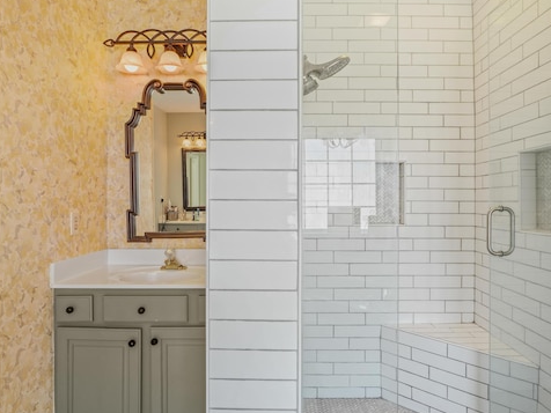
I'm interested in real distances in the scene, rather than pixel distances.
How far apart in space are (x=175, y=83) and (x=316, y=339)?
5.82ft

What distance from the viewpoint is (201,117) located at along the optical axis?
2217mm

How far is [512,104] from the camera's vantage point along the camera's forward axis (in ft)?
6.12

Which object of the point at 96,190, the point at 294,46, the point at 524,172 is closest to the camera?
the point at 294,46

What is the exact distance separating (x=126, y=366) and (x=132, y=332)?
0.55ft

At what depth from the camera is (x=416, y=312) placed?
2.32m

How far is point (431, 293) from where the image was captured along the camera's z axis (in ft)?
7.66

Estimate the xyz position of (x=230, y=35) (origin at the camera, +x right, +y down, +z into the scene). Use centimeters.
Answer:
(-14, -54, 111)

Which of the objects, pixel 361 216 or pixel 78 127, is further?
pixel 78 127

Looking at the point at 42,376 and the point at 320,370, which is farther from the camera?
the point at 42,376

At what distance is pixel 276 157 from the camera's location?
1.11 meters

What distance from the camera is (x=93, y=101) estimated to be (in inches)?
84.4

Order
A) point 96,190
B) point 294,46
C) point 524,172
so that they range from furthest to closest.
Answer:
point 96,190, point 524,172, point 294,46

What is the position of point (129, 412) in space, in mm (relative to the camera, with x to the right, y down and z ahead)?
(-726, 1021, 1785)

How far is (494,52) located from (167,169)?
2.09 meters

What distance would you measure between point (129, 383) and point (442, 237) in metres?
2.03

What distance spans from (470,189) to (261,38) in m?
1.85

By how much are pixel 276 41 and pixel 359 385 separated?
1241 millimetres

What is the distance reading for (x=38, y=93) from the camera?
1.72 meters

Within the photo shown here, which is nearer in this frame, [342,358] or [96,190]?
[342,358]

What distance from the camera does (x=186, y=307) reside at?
5.84 feet

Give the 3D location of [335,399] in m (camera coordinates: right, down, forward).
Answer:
(0.21, 0.69, 1.27)

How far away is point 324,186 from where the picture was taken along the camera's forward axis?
1191 mm
